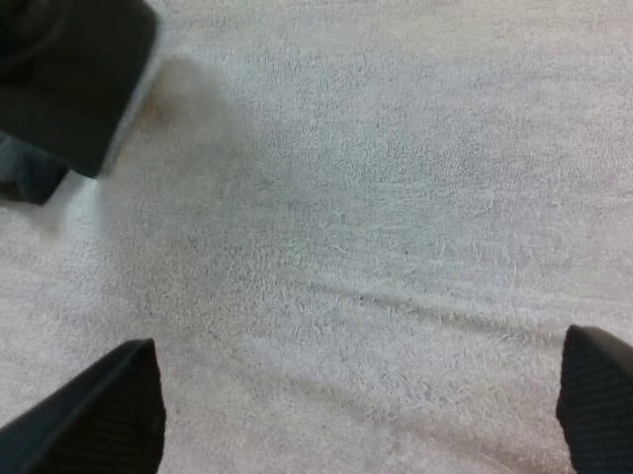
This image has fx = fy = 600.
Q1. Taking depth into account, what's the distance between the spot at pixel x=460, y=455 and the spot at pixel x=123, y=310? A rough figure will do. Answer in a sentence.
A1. Going straight from the spot at pixel x=460, y=455 to the spot at pixel x=123, y=310 covers 27 centimetres.

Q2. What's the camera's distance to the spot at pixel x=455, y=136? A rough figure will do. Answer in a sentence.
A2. The distance between the camera and the spot at pixel x=455, y=136 comes out to 42 centimetres.

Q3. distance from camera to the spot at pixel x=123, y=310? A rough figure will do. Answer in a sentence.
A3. The spot at pixel x=123, y=310 lies at roughly 47 centimetres from the camera.

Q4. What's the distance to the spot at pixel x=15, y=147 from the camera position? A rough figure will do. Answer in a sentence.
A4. The spot at pixel x=15, y=147 has a depth from the camera of 54 centimetres.

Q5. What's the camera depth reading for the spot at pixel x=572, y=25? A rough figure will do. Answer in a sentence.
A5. The spot at pixel x=572, y=25 has a depth from the camera of 42 centimetres.

